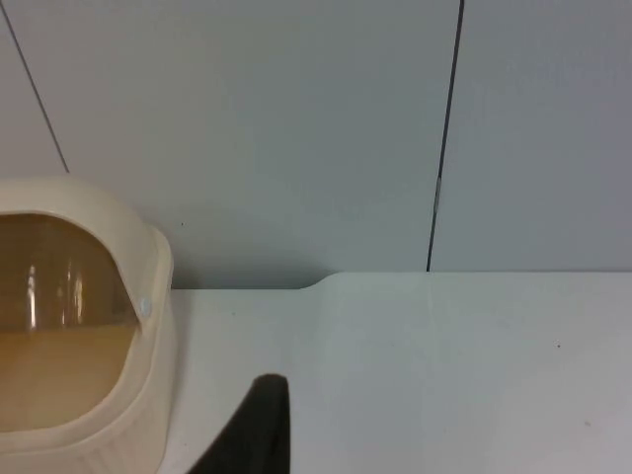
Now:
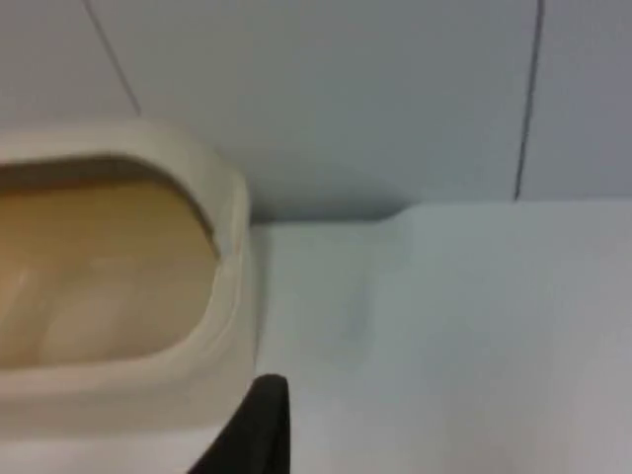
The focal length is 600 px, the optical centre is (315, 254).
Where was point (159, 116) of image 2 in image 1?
[84, 177]
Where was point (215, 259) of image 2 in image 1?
[133, 324]
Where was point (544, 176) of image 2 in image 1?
[455, 250]
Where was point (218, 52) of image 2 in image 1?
[147, 120]
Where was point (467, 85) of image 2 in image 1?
[384, 163]
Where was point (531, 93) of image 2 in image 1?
[442, 173]
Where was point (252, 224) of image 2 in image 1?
[173, 287]
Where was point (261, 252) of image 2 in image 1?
[182, 316]
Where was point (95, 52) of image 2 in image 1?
[21, 113]
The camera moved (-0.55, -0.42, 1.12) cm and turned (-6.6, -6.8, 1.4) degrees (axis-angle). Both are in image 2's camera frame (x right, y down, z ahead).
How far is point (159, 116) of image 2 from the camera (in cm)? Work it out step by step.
Same point in image 1: (84, 177)
Lens distortion: small
Without the rotation = (84, 177) rotated by (6.6, 6.8, -1.4) degrees = (156, 114)
Shift in x = 156 - 159 = -3 px, too small to triangulate
Estimated depth ≈ 63.7 cm
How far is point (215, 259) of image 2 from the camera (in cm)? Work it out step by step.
Same point in image 1: (133, 324)
Lens distortion: small
Without the rotation = (133, 324) rotated by (6.6, 6.8, -1.4) degrees = (210, 257)
Shift in x = 210 - 215 = -5 px, too small to triangulate
Estimated depth ≈ 50.2 cm
